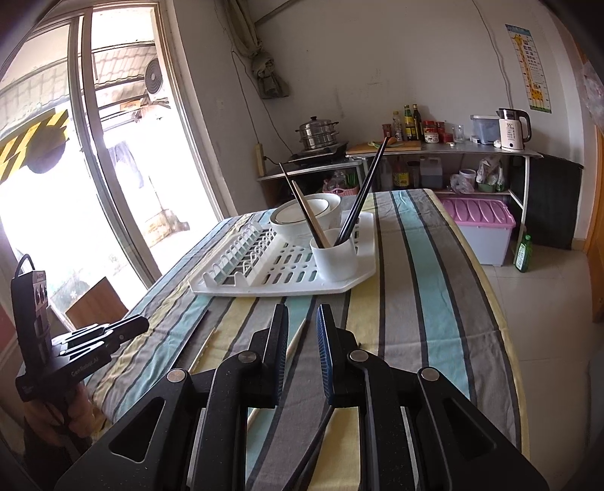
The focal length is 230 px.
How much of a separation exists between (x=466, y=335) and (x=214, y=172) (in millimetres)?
1436

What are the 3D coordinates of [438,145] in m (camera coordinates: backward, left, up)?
(-1.065, -0.801, 0.624)

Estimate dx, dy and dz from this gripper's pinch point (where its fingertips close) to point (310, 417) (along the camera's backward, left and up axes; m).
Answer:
(-0.063, -0.009, -0.130)

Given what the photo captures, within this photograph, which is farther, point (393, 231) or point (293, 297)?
point (393, 231)

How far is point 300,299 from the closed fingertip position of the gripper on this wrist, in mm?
228

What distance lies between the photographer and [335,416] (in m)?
0.188

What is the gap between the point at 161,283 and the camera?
1.791 feet

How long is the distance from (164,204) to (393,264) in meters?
3.821

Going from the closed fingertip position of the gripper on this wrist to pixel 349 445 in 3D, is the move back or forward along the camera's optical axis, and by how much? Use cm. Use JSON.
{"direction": "forward", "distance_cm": 2.7}

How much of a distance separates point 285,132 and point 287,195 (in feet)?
1.890

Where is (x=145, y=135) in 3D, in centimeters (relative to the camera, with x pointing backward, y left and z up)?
(-231.7, 207.3, 158.1)

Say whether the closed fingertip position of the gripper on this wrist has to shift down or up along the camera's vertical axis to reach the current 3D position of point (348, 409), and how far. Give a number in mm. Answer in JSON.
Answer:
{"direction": "down", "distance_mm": 119}

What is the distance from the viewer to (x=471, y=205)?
1.152 meters

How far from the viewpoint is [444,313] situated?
0.251 meters

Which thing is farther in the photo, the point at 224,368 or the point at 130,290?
the point at 130,290

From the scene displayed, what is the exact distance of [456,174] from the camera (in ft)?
3.978

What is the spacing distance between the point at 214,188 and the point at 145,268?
64.7cm

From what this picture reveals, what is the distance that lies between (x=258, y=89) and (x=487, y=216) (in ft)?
5.957

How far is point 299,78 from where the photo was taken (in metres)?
1.406

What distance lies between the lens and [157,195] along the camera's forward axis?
3183 mm

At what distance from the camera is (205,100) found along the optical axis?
3.566 feet

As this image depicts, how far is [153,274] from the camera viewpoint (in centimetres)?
103.8

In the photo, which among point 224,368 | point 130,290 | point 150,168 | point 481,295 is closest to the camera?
point 224,368

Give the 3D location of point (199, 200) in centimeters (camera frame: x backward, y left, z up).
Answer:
(-145.0, 68.5, 36.1)

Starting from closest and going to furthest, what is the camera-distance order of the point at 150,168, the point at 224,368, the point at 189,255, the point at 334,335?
the point at 224,368 → the point at 334,335 → the point at 189,255 → the point at 150,168

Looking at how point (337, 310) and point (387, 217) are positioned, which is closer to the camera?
point (337, 310)

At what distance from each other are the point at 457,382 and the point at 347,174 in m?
1.309
